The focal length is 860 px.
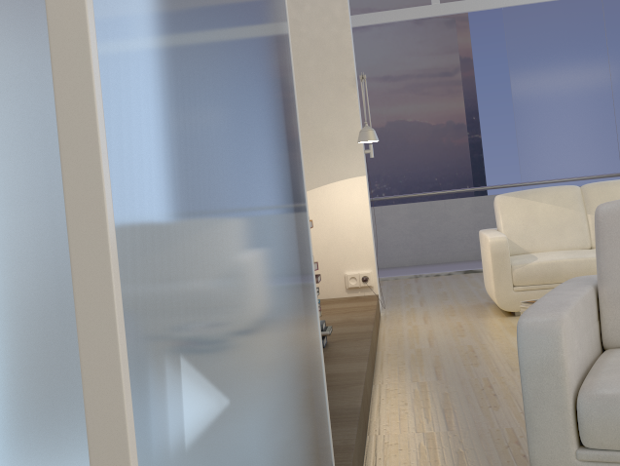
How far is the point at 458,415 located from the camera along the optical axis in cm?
368

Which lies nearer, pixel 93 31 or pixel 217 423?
pixel 93 31

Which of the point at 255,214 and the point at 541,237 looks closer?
the point at 255,214

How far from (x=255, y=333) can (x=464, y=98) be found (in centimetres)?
1589

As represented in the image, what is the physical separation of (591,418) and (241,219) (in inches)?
56.7

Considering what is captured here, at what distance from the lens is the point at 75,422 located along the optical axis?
734mm

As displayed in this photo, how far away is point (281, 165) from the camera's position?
191 cm

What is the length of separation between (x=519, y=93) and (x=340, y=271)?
3.52m

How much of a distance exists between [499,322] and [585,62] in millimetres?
4200

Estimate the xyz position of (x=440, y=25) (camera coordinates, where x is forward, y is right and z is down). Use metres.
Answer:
(15.86, 2.39, -3.80)

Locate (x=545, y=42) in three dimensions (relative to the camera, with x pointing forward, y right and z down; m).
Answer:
(9.08, 2.45, -1.99)

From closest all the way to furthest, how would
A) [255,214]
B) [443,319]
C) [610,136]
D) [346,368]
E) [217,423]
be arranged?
[217,423], [255,214], [346,368], [443,319], [610,136]

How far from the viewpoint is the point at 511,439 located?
3.29 meters

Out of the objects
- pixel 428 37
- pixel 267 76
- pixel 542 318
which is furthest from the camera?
pixel 428 37

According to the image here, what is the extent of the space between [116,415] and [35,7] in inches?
13.9

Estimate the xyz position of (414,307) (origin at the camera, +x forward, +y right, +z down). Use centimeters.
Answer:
(705, 83, 59)

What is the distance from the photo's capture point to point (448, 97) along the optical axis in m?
15.9

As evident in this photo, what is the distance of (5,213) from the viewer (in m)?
0.73

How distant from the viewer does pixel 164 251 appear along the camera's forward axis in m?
0.89

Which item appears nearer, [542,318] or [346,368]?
[542,318]

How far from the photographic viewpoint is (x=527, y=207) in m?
6.68

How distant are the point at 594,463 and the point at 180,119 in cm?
183

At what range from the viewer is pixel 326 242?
22.3 ft
